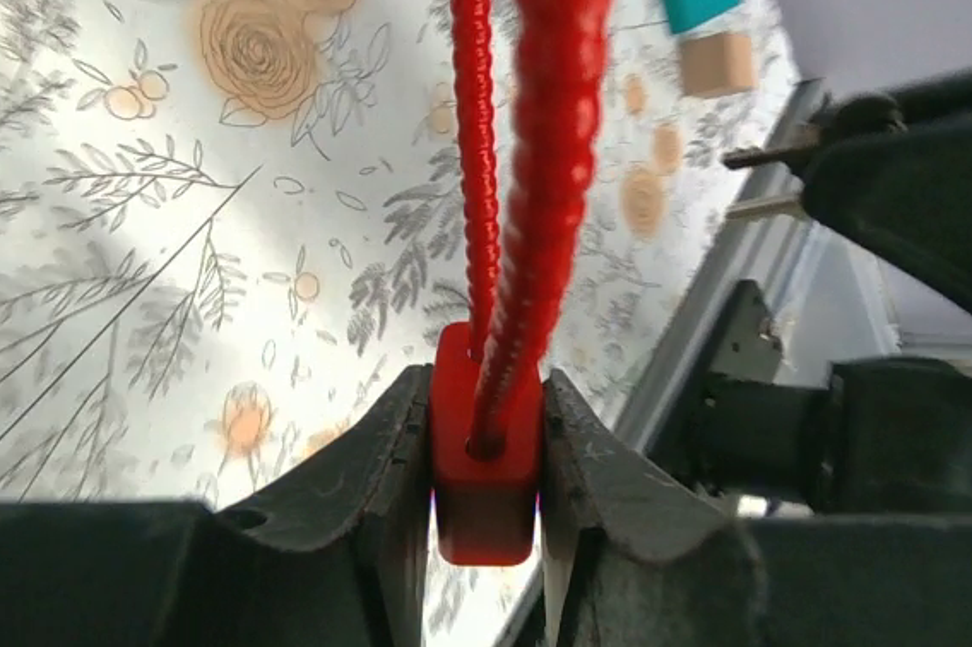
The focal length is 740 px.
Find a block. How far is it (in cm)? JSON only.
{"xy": [716, 57], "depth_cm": 40.9}
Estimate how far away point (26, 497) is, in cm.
18.6
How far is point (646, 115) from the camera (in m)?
0.394
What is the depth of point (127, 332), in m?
0.204
